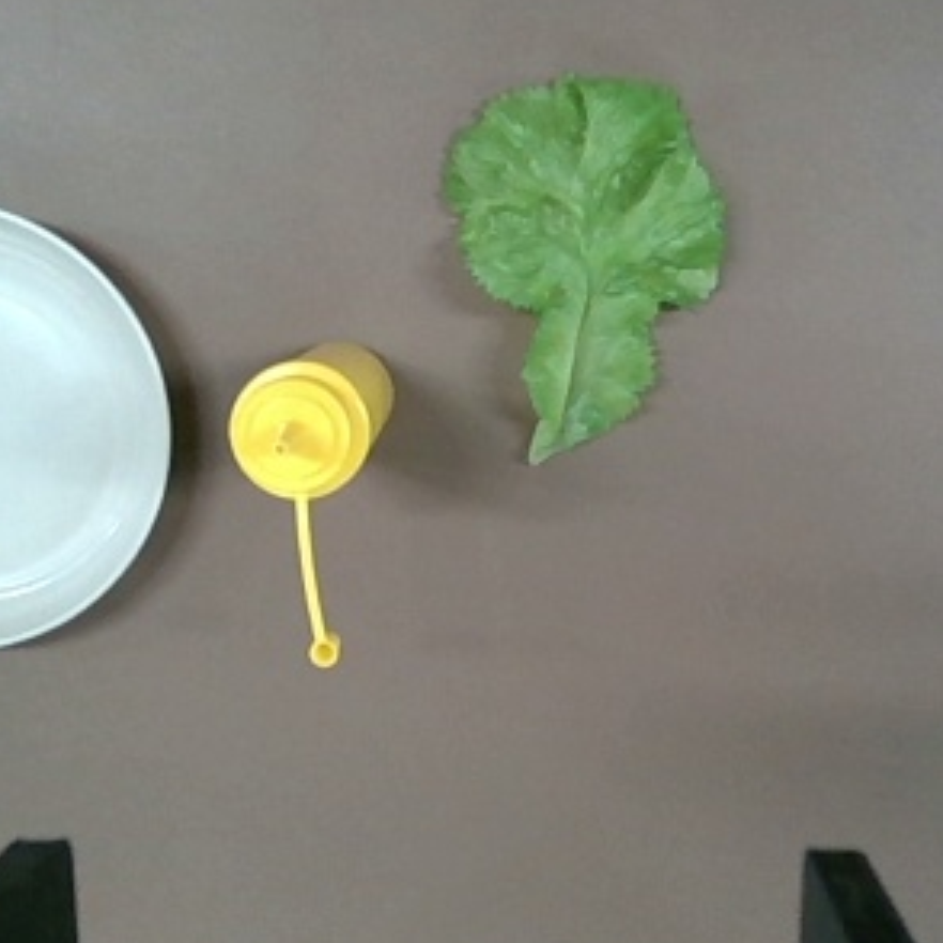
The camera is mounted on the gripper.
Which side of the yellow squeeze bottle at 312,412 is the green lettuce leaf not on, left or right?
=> left
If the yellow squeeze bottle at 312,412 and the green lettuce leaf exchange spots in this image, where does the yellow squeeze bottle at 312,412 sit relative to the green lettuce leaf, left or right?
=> right
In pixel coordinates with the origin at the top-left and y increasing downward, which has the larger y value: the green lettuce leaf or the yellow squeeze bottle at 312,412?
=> the yellow squeeze bottle
